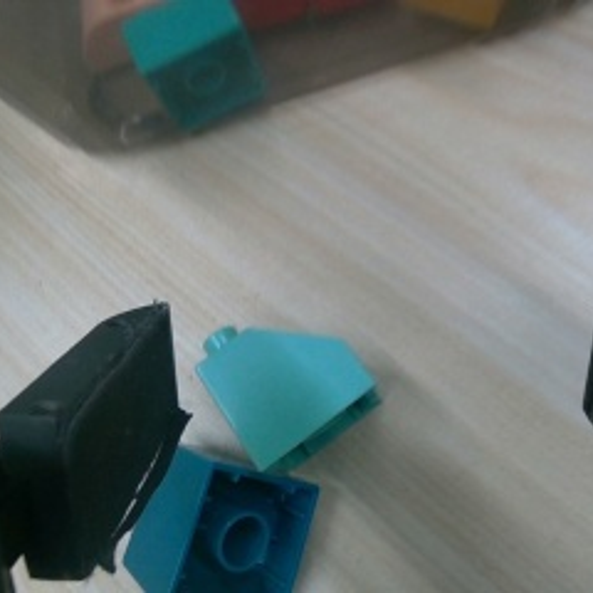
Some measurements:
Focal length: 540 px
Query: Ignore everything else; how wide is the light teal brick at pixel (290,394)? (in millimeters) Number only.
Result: 31
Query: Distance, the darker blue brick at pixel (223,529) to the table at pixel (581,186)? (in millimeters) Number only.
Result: 135
